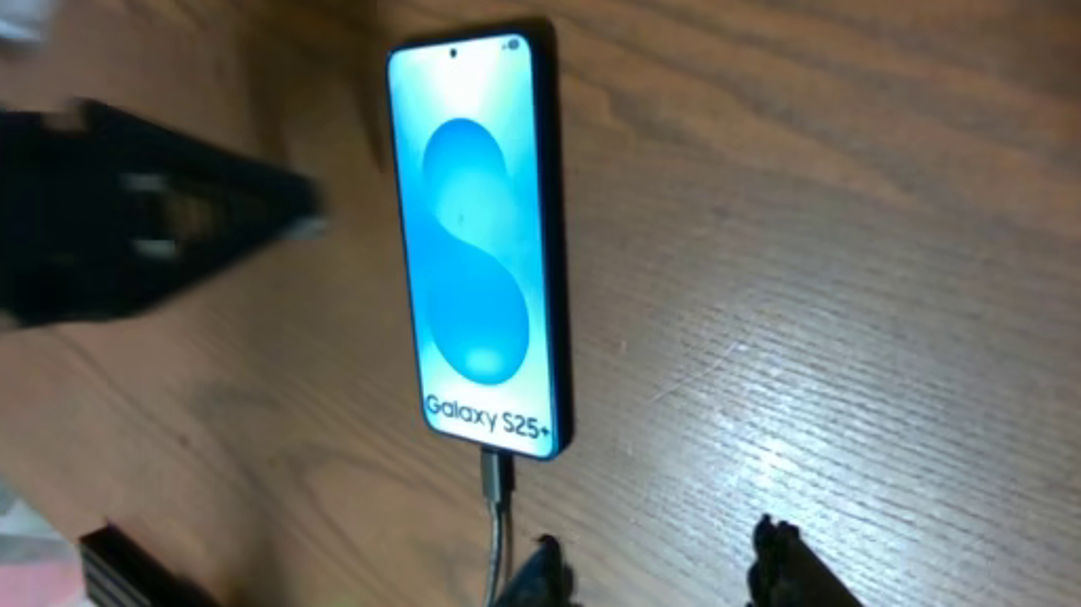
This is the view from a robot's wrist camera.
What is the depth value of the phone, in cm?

23.7

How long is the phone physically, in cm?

15.7

